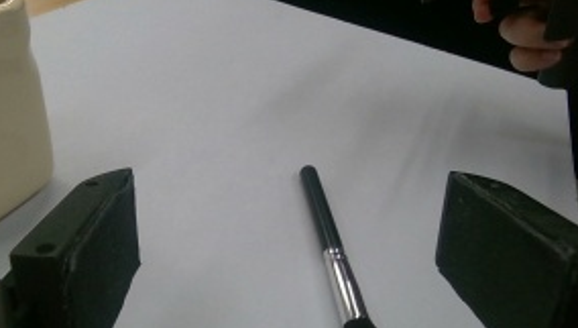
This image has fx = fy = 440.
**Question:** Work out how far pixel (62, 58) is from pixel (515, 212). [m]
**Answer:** Somewhere around 0.387 metres.

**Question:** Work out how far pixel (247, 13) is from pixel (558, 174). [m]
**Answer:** Somewhere around 0.342 metres.

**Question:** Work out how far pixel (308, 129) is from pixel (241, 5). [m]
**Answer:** Somewhere around 0.241 metres.

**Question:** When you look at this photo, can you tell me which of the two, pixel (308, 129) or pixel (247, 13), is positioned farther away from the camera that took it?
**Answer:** I'd go with pixel (247, 13).

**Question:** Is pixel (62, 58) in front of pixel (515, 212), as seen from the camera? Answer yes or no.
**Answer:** No.

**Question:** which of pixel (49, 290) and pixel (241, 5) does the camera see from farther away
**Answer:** Pixel (241, 5) is the more distant one.

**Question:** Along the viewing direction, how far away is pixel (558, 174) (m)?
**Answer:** Close to 0.368 metres.

